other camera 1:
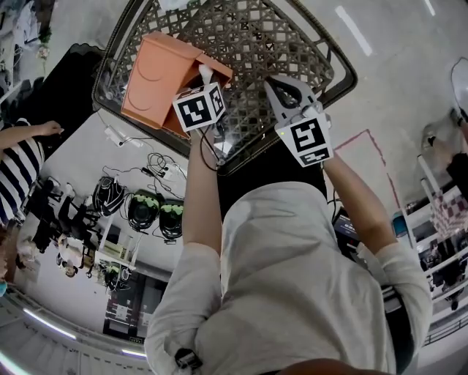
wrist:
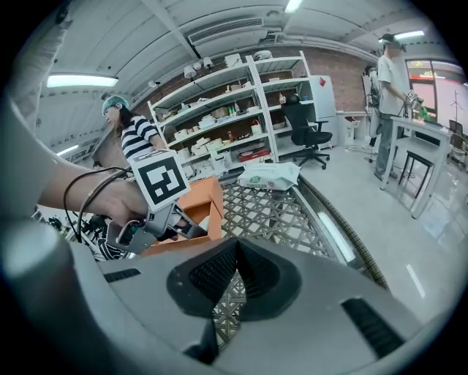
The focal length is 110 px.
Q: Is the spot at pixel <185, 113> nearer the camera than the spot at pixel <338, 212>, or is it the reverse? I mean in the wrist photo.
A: spot at pixel <338, 212>
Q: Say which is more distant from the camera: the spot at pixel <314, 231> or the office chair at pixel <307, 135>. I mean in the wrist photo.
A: office chair at pixel <307, 135>
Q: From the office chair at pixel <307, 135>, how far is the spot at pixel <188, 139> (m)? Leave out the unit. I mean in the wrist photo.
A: 2.50
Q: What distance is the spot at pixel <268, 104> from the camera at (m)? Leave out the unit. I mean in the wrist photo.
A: 2.08
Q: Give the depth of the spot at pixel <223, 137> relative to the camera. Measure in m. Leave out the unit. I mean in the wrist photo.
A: 2.42
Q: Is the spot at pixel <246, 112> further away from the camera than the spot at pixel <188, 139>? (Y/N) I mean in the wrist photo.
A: N.
